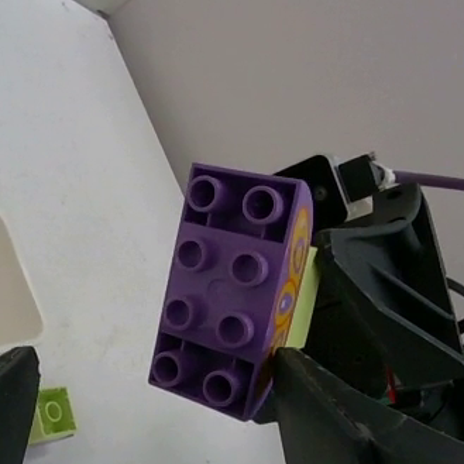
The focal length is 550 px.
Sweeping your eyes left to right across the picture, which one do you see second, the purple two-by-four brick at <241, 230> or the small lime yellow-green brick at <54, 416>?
The purple two-by-four brick

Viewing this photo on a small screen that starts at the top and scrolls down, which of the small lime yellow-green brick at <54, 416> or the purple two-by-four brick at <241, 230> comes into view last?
The small lime yellow-green brick

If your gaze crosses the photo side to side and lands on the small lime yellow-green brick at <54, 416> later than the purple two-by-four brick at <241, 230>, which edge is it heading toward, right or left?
Left

